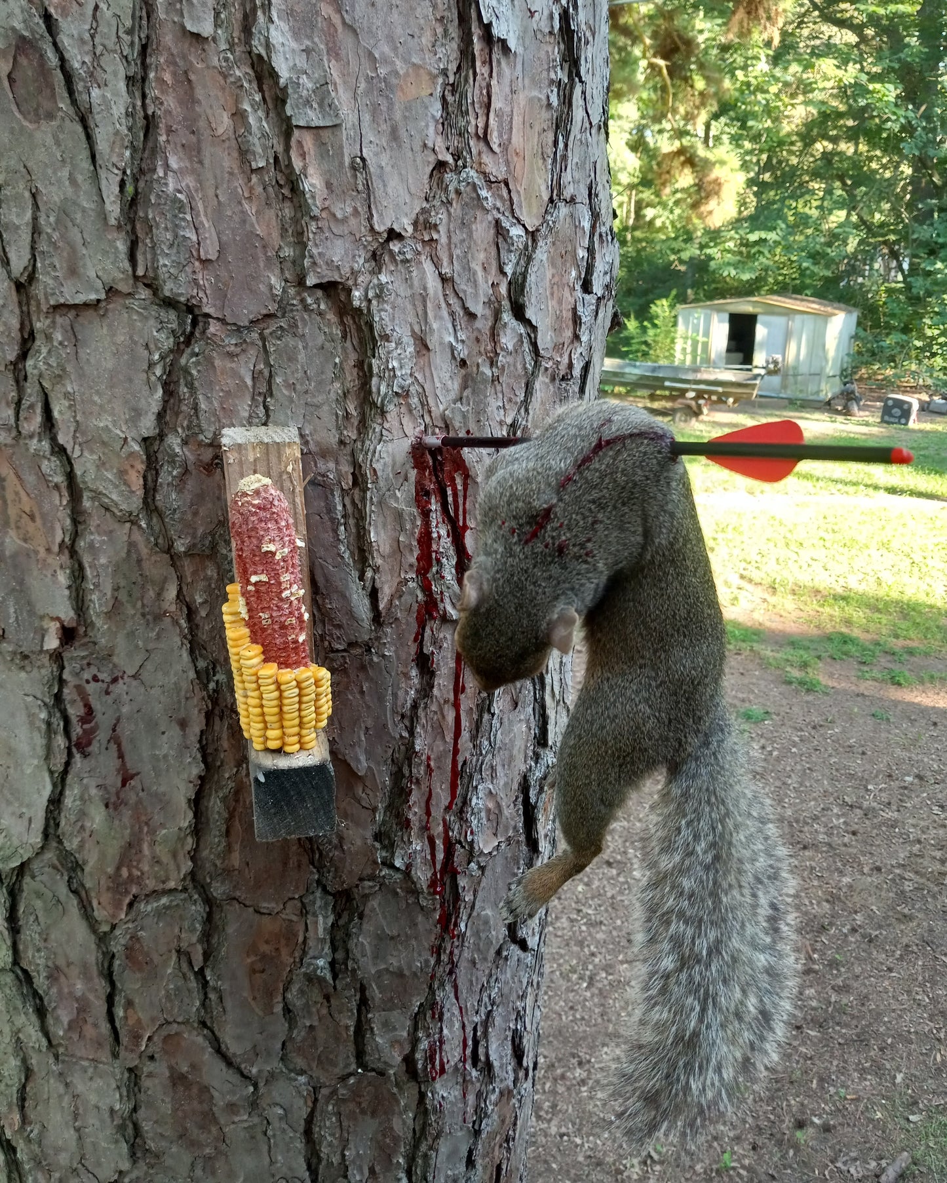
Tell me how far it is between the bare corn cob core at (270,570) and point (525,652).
Approx. 182 mm
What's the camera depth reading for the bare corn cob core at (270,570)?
Approx. 685 mm
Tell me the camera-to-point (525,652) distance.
Approx. 787 mm
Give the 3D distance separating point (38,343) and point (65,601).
Approx. 156 mm
